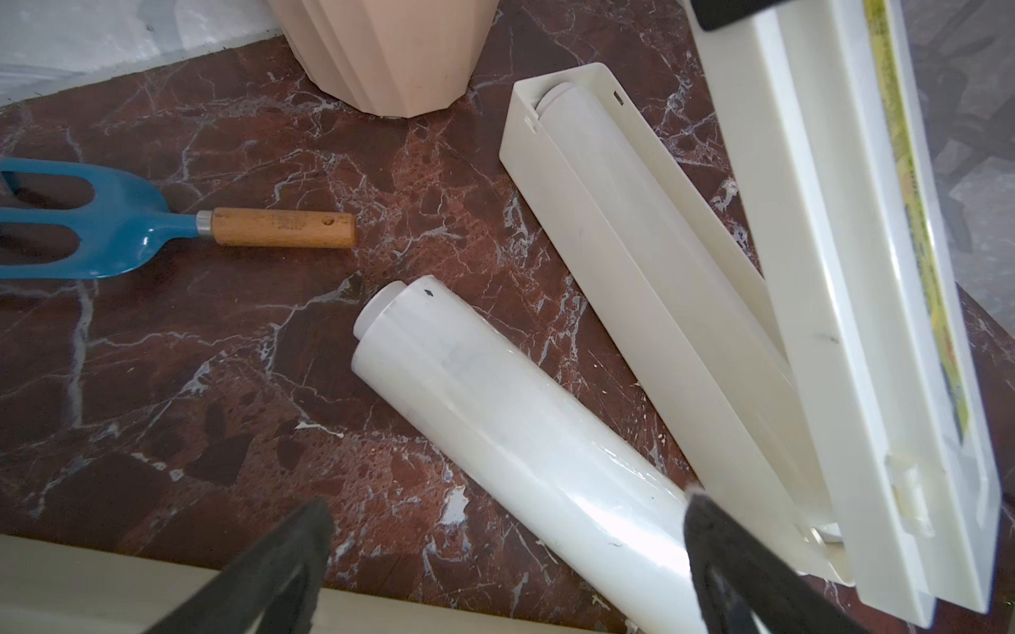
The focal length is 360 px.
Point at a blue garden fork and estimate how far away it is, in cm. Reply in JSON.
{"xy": [125, 225], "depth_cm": 20.3}
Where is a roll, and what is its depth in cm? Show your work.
Position in the image: (579, 487)
Endpoints: (503, 505), (587, 409)
Size in the image = sqrt((587 - 503)**2 + (505 - 409)**2) = 128 px
Physical size ~ 6.4 cm
Distance from the camera = focal length * physical size / size in the image = 360 * 6.4 / 128 = 18.0 cm
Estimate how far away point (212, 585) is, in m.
0.066
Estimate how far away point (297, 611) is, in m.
0.082
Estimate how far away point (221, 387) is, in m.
0.206
